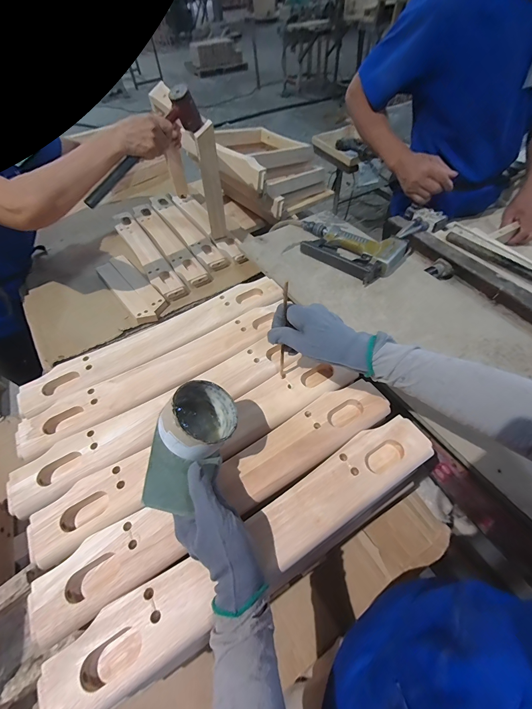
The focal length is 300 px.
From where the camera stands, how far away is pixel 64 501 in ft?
1.265

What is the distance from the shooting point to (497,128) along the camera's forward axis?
779mm

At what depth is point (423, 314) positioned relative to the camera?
22.24 inches

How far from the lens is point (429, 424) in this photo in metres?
0.437

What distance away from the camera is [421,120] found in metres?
0.807

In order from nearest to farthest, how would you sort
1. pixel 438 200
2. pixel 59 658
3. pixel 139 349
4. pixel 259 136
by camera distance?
pixel 59 658
pixel 139 349
pixel 438 200
pixel 259 136

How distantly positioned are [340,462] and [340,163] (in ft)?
6.292

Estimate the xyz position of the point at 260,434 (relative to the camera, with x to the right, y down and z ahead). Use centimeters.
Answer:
(-0.8, 11.4, 42.4)

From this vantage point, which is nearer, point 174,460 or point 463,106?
point 174,460

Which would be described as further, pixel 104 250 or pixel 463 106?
pixel 104 250

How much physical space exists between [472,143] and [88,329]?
1.137 meters

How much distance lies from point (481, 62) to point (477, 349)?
686 millimetres

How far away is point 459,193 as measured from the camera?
0.938 meters

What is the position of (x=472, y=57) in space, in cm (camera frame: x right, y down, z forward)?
(46.9, -67.3, 67.6)

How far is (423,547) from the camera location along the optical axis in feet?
1.748

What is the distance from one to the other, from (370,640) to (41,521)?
420mm

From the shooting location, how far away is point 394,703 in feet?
0.745

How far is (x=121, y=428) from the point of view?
443 mm

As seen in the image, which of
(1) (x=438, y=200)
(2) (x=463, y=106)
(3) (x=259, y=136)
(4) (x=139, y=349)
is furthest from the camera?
(3) (x=259, y=136)

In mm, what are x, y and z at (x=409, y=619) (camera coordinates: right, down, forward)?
(155, 285, 320)

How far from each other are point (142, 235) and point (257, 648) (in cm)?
104.8

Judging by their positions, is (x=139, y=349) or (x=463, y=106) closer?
(x=139, y=349)

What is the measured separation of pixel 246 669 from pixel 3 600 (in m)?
0.375
